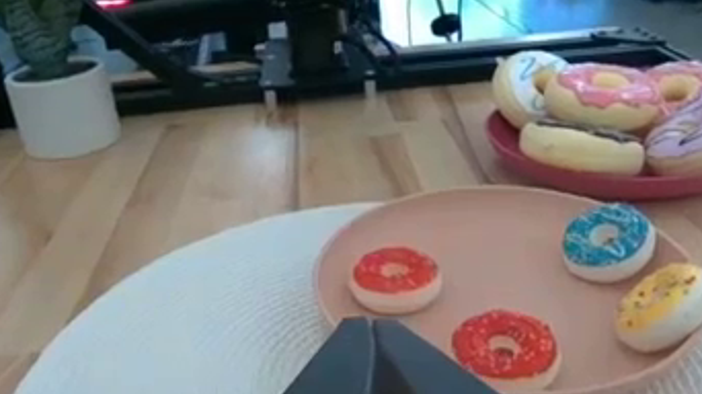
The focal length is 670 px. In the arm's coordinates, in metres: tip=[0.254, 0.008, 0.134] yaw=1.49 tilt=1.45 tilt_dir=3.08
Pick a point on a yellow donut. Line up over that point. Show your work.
Yellow donut: at (668, 304)
Spot straight below the gripper: below the image
Gap right in the image: about 0.135 m
Gap up in the image: about 0.156 m
Image right, in the arm's axes = (cos(yaw), sin(yaw)) = (cos(1.49), sin(1.49)) = (0.081, 0.997)
Image up, in the arm's axes = (-sin(yaw), cos(yaw)) = (-0.997, 0.081)
Move = gap right * image right + gap up * image up = 0.135 * (0.081, 0.997) + 0.156 * (-0.997, 0.081) = (-0.145, 0.147) m
New position = tip + move = (0.254, 0.008) + (-0.145, 0.147) = (0.109, 0.155) m
Distance to move = sqrt((-0.145)^2 + 0.147^2) = 0.206 m
Lined up before the move (within 0.02 m)? 0.206 >= 0.02, so no
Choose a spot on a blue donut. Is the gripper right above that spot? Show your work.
Blue donut: at (590, 253)
Spot straight below the gripper: below the image
Gap right in the image: about 0.126 m
Gap up in the image: about 0.226 m
Image right, in the arm's axes = (cos(yaw), sin(yaw)) = (cos(1.49), sin(1.49)) = (0.081, 0.997)
Image up, in the arm's axes = (-sin(yaw), cos(yaw)) = (-0.997, 0.081)
Move = gap right * image right + gap up * image up = 0.126 * (0.081, 0.997) + 0.226 * (-0.997, 0.081) = (-0.215, 0.144) m
New position = tip + move = (0.254, 0.008) + (-0.215, 0.144) = (0.039, 0.152) m
Distance to move = sqrt((-0.215)^2 + 0.144^2) = 0.259 m
Lined up (within 0.02 m)? 0.259 >= 0.02, so no
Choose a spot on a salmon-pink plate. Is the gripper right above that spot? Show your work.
Salmon-pink plate: at (489, 228)
Spot straight below the gripper: below the image
Gap right in the image: about 0.085 m
Gap up in the image: about 0.283 m
Image right, in the arm's axes = (cos(yaw), sin(yaw)) = (cos(1.49), sin(1.49)) = (0.081, 0.997)
Image up, in the arm's axes = (-sin(yaw), cos(yaw)) = (-0.997, 0.081)
Move = gap right * image right + gap up * image up = 0.085 * (0.081, 0.997) + 0.283 * (-0.997, 0.081) = (-0.275, 0.108) m
New position = tip + move = (0.254, 0.008) + (-0.275, 0.108) = (-0.021, 0.116) m
Distance to move = sqrt((-0.275)^2 + 0.108^2) = 0.295 m
Lined up (within 0.02 m)? 0.295 >= 0.02, so no
